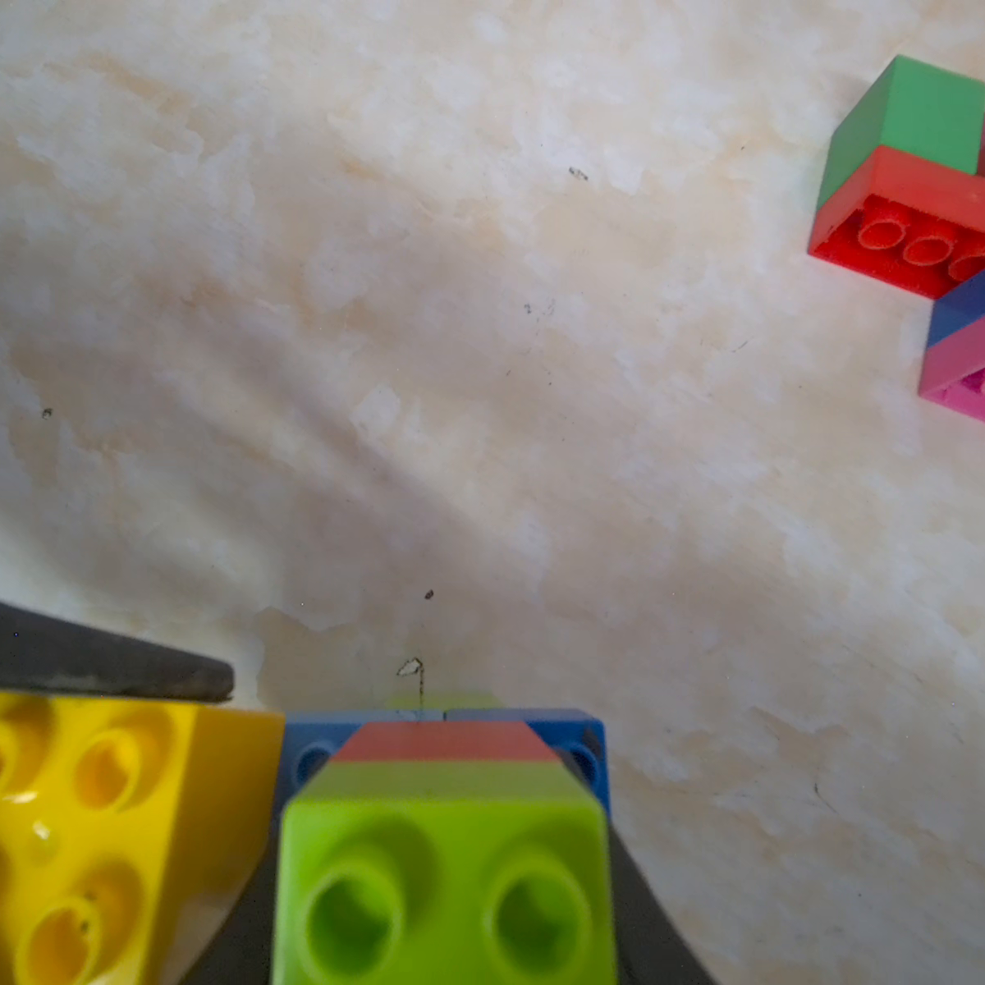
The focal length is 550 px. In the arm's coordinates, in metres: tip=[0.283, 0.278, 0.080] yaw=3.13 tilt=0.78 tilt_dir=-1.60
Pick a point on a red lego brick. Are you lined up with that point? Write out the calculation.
Red lego brick: at (917, 223)
Where the gripper would land if it went straight down: (444, 738)
Error right in the image ≈ 0.156 m
Error up in the image ≈ 0.151 m
Image right, in the arm's axes = (cos(yaw), sin(yaw)) = (cos(3.13), sin(3.13)) = (-1.000, 0.012)
Image up, in the arm's axes = (-sin(yaw), cos(yaw)) = (-0.012, -1.000)
Move = error right * image right + error up * image up = 0.156 * (-1.000, 0.012) + 0.151 * (-0.012, -1.000) = (-0.158, -0.149) m
Target = tip + move = (0.283, 0.278) + (-0.158, -0.149) = (0.125, 0.129) m
Distance to move = sqrt((-0.158)^2 + (-0.149)^2) = 0.217 m
Lined up (within 0.02 m)? 0.217 >= 0.02, so no
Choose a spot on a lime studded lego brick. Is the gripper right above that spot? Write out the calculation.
Lime studded lego brick: at (917, 114)
Where the gripper would land if it went straight down: (444, 738)
Error right in the image ≈ 0.156 m
Error up in the image ≈ 0.183 m
Image right, in the arm's axes = (cos(yaw), sin(yaw)) = (cos(3.13), sin(3.13)) = (-1.000, 0.012)
Image up, in the arm's axes = (-sin(yaw), cos(yaw)) = (-0.012, -1.000)
Move = error right * image right + error up * image up = 0.156 * (-1.000, 0.012) + 0.183 * (-0.012, -1.000) = (-0.158, -0.181) m
Target = tip + move = (0.283, 0.278) + (-0.158, -0.181) = (0.125, 0.097) m
Distance to move = sqrt((-0.158)^2 + (-0.181)^2) = 0.240 m
Lined up (within 0.02 m)? 0.240 >= 0.02, so no
